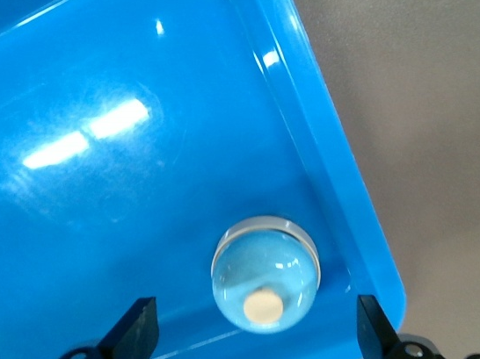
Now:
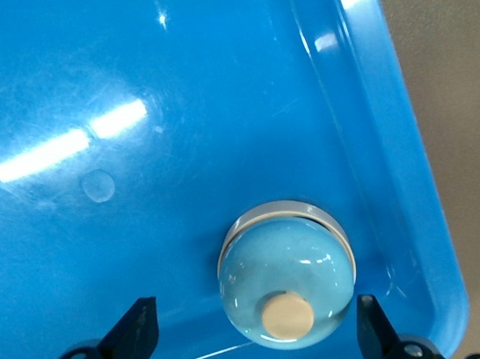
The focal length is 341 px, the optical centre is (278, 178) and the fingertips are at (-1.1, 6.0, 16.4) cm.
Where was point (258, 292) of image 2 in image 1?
[241, 289]
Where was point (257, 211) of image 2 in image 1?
[241, 225]
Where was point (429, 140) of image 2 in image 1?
[363, 160]
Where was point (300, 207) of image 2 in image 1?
[274, 221]
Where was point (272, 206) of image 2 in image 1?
[252, 221]
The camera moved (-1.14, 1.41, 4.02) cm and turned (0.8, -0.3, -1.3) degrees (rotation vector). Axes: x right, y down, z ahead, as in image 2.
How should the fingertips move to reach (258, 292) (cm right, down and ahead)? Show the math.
In image 1: (241, 289)
Lens distortion: small
Corrected for the turn = (241, 289) rotated by (-0.8, 0.3, 1.3) degrees = (240, 293)
Parallax in x = 240 - 258 = -18 px
Pixels from centre = 240 - 278 = -38 px
Depth = (focal length × move right - pixels from centre × move ahead) / parallax = (341 × (-1.14) - (-38) × 4.02) / (-18) = (-388.74 - (-152.76)) / (-18) = -235.98 / (-18) = 13.1 cm
Right of the camera = (x - centre x) × depth / focal length = (258 - 278) × 13.1 / 341 = -0.8 cm
Down from the camera = (y - centre y) × depth / focal length = (292 - 178) × 13.1 / 341 = 4.4 cm
From the fingertips = (right, down, depth) - fingertips = (-0.8, 4.4, 13.1) - (-1.1, 6.0, 16.4) = (0.3, -1.6, -3.3) cm
Would closing now pinch that exact spot? no
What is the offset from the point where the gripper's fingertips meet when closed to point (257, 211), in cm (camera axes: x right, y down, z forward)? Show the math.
In image 1: (241, 225)
Lens distortion: small
Corrected for the turn = (241, 225) rotated by (-0.8, 0.3, 1.3) degrees = (242, 229)
Parallax in y = 229 - 211 = 18 px
Pixels from centre = 229 - 178 = 51 px
Depth = (focal length × move down - pixels from centre × move ahead) / parallax = (341 × 1.41 - 51 × 4.02) / 18 = (480.81 - 205.02) / 18 = 275.79 / 18 = 15.3 cm
Right of the camera = (x - centre x) × depth / focal length = (257 - 278) × 15.3 / 341 = -0.9 cm
Down from the camera = (y - centre y) × depth / focal length = (211 - 178) × 15.3 / 341 = 1.5 cm
From the fingertips = (right, down, depth) - fingertips = (-0.9, 1.5, 15.3) - (-1.1, 6.0, 16.4) = (0.2, -4.5, -1.1) cm
Would closing now pinch that exact spot? no
